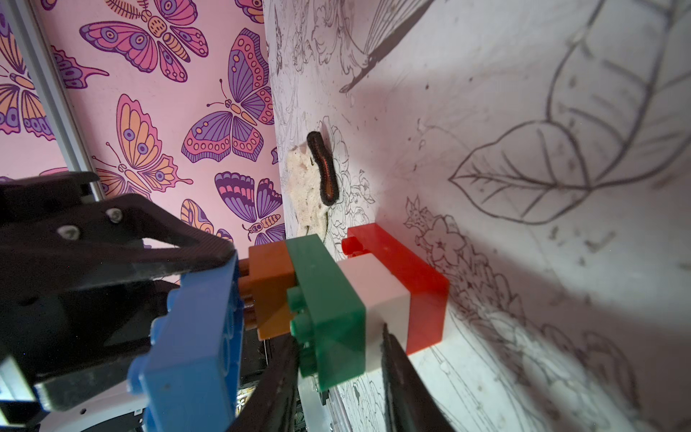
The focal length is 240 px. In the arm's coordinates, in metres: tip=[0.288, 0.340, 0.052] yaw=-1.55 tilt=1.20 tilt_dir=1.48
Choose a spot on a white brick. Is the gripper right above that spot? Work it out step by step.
White brick: pixel (374, 296)
Spot straight below the gripper: (341, 349)
Error right in the image ≈ 0.001 m
Error up in the image ≈ 0.021 m
Image right, in the arm's axes = (cos(yaw), sin(yaw)) = (cos(-1.55), sin(-1.55)) = (0.021, -1.000)
Image up, in the arm's axes = (-sin(yaw), cos(yaw)) = (1.000, 0.021)
Move = error right × image right + error up × image up = 0.001 × (0.021, -1.000) + 0.021 × (1.000, 0.021) = (0.021, -0.001) m
New position = tip + move = (0.288, 0.340) + (0.021, -0.001) = (0.309, 0.339) m
Distance to move = √(0.021² + (-0.001)²) = 0.021 m
Lined up (within 0.02 m)? 0.021 ≥ 0.02, so no
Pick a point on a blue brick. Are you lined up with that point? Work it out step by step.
Blue brick: pixel (190, 336)
Spot straight below the gripper: (341, 349)
Error right in the image ≈ -0.007 m
Error up in the image ≈ 0.017 m
Image right, in the arm's axes = (cos(yaw), sin(yaw)) = (cos(-1.55), sin(-1.55)) = (0.021, -1.000)
Image up, in the arm's axes = (-sin(yaw), cos(yaw)) = (1.000, 0.021)
Move = error right × image right + error up × image up = -0.007 × (0.021, -1.000) + 0.017 × (1.000, 0.021) = (0.017, 0.007) m
New position = tip + move = (0.288, 0.340) + (0.017, 0.007) = (0.305, 0.347) m
Distance to move = √(0.017² + 0.007²) = 0.018 m
Lined up (within 0.02 m)? 0.018 < 0.02, so yes
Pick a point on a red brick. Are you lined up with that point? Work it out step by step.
Red brick: pixel (418, 292)
Spot straight below the gripper: (341, 349)
Error right in the image ≈ 0.005 m
Error up in the image ≈ 0.021 m
Image right, in the arm's axes = (cos(yaw), sin(yaw)) = (cos(-1.55), sin(-1.55)) = (0.021, -1.000)
Image up, in the arm's axes = (-sin(yaw), cos(yaw)) = (1.000, 0.021)
Move = error right × image right + error up × image up = 0.005 × (0.021, -1.000) + 0.021 × (1.000, 0.021) = (0.021, -0.005) m
New position = tip + move = (0.288, 0.340) + (0.021, -0.005) = (0.309, 0.335) m
Distance to move = √(0.021² + (-0.005)²) = 0.022 m
Lined up (within 0.02 m)? 0.022 ≥ 0.02, so no
